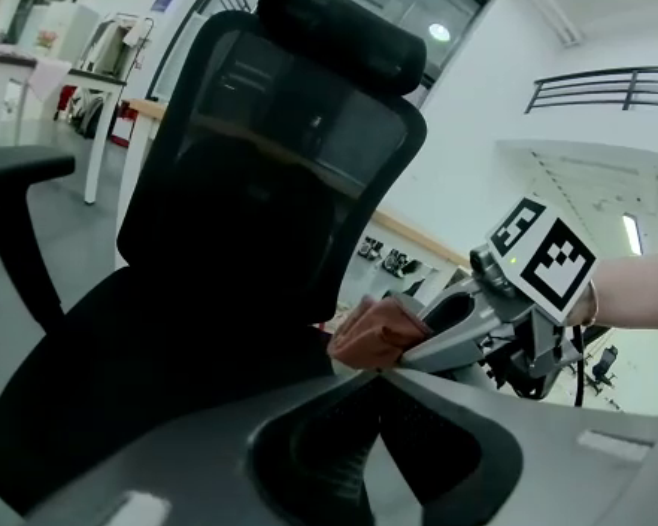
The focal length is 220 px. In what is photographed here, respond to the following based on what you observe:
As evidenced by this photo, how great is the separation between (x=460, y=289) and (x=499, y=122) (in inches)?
139.63

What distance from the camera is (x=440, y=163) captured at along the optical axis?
2543mm

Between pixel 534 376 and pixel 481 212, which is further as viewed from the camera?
pixel 481 212

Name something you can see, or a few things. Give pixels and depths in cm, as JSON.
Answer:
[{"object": "cloth", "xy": [376, 330], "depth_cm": 19.6}]

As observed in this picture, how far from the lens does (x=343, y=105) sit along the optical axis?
1.272ft

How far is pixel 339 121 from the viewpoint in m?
0.40

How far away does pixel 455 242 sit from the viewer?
116.88 inches

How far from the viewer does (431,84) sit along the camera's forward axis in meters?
2.36

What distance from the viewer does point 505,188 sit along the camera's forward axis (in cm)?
261.7

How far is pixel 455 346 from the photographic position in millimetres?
157

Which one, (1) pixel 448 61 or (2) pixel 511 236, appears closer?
(2) pixel 511 236

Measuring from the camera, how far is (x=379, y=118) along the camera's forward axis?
1.332 feet

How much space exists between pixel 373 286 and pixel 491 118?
2.83 metres

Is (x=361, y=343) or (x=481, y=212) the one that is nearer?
(x=361, y=343)

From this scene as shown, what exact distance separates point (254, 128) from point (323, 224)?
217 millimetres

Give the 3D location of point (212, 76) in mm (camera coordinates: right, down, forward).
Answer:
(-226, -329, 331)

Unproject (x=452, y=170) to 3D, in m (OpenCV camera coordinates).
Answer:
(1.598, -1.254, 2.567)

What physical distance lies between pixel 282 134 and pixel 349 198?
175mm
